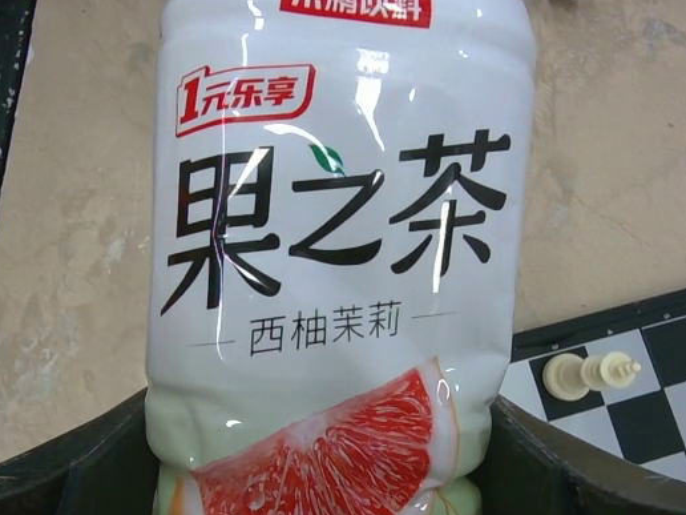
(1) Would a robot that believes the grapefruit-label bottle @ (343, 137) is further left than the pawn in this view be mistaken?
Solution: no
(2) Should the photographer's focus distance for the pawn be set nearer or farther compared with that for the grapefruit-label bottle @ (343, 137)?
Solution: farther
(3) Would it be wrong to deny that the pawn is to the left of the grapefruit-label bottle @ (343, 137), from the camera's perspective?
Solution: no
